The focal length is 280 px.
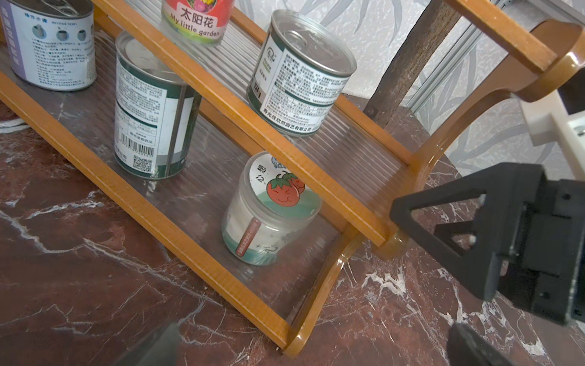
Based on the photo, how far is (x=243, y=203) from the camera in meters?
0.262

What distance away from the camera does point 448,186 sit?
0.165 metres

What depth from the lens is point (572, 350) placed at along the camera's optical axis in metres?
0.486

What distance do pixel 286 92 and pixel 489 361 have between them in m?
0.192

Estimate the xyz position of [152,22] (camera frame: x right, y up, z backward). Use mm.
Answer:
(-114, 124, -236)

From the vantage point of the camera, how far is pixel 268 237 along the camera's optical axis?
0.881ft

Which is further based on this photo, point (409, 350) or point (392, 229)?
point (409, 350)

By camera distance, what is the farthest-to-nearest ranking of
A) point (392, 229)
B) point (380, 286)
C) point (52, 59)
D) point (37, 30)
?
1. point (380, 286)
2. point (52, 59)
3. point (37, 30)
4. point (392, 229)

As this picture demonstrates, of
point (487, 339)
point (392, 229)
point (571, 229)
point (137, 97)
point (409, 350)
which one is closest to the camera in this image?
point (571, 229)

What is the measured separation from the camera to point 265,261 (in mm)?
311

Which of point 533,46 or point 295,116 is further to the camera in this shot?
point 295,116

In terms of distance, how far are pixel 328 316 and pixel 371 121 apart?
0.712 ft

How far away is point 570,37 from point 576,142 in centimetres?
5.9

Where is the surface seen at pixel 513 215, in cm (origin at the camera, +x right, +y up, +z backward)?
(11.1, -1.5, -13.1)

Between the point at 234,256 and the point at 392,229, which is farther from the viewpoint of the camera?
the point at 234,256

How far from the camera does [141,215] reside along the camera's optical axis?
27.7cm

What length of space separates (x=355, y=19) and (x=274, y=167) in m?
0.507

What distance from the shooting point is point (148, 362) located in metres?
0.082

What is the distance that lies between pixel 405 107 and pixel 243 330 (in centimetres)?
79.8

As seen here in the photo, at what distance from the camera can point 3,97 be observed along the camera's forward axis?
0.292 meters

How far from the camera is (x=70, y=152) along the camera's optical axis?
0.283 metres

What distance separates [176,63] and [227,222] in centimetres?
14.8

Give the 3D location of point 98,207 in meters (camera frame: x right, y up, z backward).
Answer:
(-0.192, -0.023, -0.288)
